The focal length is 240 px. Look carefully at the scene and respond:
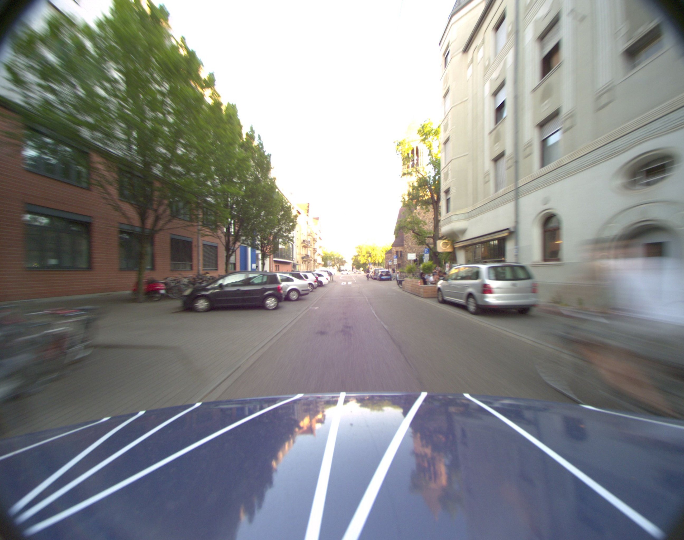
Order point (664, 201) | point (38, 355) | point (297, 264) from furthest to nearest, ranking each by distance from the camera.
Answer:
point (297, 264)
point (664, 201)
point (38, 355)

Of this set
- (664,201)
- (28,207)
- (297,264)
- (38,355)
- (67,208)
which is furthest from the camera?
(297,264)

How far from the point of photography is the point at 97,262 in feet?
38.0

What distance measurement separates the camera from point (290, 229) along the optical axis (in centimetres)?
2394

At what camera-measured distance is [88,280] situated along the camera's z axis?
11145mm

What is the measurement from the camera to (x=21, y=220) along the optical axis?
8890mm

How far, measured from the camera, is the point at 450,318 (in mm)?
7939

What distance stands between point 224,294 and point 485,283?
886 centimetres

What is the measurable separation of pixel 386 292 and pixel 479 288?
32.7ft

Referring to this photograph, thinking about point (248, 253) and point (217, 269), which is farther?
point (248, 253)

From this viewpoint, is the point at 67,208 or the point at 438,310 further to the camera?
the point at 67,208

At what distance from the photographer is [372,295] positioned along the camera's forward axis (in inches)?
604

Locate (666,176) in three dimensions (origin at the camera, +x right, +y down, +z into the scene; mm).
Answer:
(8458, -2523, 6283)

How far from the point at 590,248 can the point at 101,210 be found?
20.4 metres

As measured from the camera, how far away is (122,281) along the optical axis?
12.8 metres

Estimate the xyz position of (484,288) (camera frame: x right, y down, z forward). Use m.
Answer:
(4.14, 0.46, 7.06)

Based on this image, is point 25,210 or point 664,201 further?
point 25,210

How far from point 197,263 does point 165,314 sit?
11.9 metres

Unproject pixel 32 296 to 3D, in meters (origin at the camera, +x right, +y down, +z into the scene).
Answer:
(-11.83, 0.90, 9.14)

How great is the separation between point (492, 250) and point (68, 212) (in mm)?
25037

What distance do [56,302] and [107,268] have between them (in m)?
2.50

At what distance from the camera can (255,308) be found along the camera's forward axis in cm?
1058

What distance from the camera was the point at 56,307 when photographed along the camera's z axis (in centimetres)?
897
